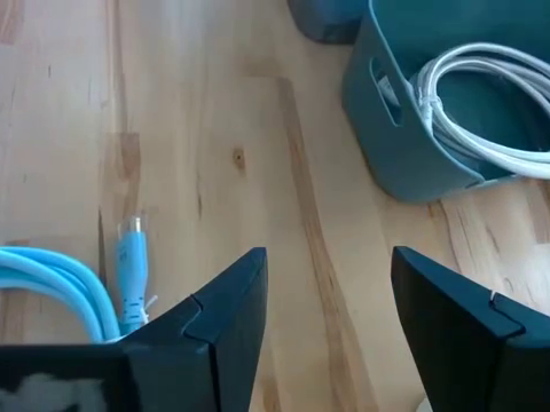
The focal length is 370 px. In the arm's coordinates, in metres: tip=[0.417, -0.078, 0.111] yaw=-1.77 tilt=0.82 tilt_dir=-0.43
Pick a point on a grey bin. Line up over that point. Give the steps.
Grey bin: pixel (413, 29)
Where the gripper would land: (270, 321)
Error right in the picture ≈ 0.086 m
Error up in the picture ≈ 0.197 m
Picture right, in the arm's axes = (cos(yaw), sin(yaw)) = (cos(-1.77), sin(-1.77)) = (-0.198, -0.980)
Picture up, in the arm's axes = (-sin(yaw), cos(yaw)) = (0.980, -0.198)
Move = error right · picture right + error up · picture up = 0.086 · (-0.198, -0.980) + 0.197 · (0.980, -0.198) = (0.176, -0.123) m
Goal = tip + move = (0.417, -0.078) + (0.176, -0.123) = (0.593, -0.201) m
Distance to move = √(0.176² + (-0.123)²) = 0.215 m
Lined up to begin with (within 0.02 m)? 0.215 ≥ 0.02, so no
